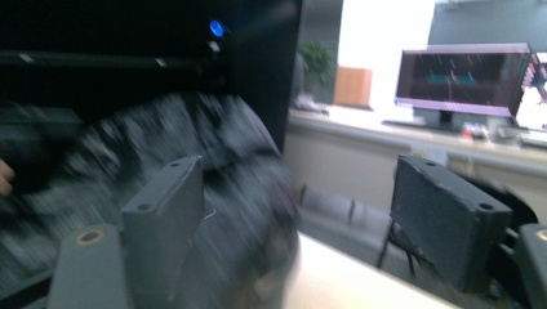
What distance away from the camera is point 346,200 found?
223.1cm

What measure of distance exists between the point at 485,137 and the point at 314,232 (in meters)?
1.161

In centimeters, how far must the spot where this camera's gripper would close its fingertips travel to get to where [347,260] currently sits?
59.5

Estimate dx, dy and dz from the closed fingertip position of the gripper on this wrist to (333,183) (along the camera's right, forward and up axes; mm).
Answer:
(409, 1830, -197)

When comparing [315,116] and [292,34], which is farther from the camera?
[315,116]

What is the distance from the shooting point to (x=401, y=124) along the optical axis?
178.5 centimetres

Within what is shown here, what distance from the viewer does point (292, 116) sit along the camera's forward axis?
2041 millimetres

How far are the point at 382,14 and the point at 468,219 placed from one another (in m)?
3.427

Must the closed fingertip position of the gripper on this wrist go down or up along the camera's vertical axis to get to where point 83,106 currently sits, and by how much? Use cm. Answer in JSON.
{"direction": "up", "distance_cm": 21.1}

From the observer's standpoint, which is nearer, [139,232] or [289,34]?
[139,232]

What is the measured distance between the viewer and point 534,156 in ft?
4.023

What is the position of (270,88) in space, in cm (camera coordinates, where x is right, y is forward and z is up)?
(-1.5, 151.1, 35.6)

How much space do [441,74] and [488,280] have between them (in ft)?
6.423

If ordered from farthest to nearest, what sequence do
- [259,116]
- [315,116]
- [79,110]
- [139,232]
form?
[315,116] → [259,116] → [79,110] → [139,232]

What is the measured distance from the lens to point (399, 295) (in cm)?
54.1

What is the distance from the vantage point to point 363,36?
3135 mm

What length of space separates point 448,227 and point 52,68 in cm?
138.7

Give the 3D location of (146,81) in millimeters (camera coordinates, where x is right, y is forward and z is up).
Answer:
(-626, 1381, 359)

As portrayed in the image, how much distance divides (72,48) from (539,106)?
218.6cm

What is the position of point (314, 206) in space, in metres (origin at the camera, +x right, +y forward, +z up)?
(0.330, 2.253, -0.422)

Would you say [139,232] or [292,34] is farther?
[292,34]

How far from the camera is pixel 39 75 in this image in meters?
1.047

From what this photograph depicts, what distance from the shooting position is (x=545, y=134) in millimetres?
1406

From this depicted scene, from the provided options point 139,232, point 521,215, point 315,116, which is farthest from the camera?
point 315,116

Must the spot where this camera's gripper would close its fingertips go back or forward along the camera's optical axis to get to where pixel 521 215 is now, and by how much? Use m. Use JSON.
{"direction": "forward", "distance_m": 0.693}

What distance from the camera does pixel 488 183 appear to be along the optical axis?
83.9 centimetres
